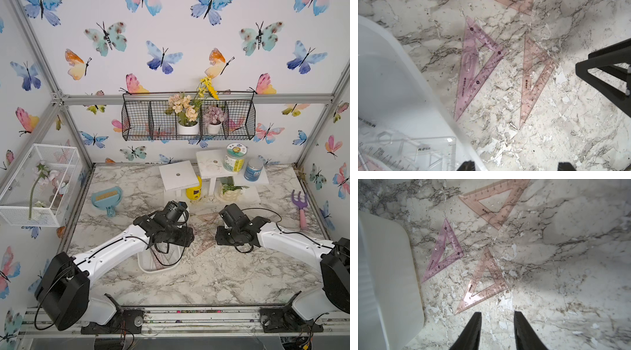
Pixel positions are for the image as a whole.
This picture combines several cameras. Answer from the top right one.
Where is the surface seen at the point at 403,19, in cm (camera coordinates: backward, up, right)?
(-19.9, 7.4, -10.5)

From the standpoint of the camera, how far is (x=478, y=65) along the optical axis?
0.219m

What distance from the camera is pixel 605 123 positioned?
27.3cm

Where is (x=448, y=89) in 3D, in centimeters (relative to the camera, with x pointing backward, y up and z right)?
(-21.0, -0.4, -5.6)

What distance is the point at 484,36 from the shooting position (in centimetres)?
22.0

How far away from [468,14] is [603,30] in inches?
10.04

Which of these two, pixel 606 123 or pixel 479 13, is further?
pixel 606 123

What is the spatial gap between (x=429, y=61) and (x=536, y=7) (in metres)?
0.176

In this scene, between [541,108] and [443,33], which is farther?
[541,108]

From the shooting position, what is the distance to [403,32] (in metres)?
0.199

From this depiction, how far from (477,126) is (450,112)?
0.039 meters

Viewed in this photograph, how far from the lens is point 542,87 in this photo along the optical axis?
0.242 meters

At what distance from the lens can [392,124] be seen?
0.193m

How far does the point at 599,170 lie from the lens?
0.881 feet

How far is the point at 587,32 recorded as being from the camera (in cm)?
26.5

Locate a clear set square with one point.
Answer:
(426, 150)

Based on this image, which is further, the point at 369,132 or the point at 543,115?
the point at 543,115

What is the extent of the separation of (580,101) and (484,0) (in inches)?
8.73
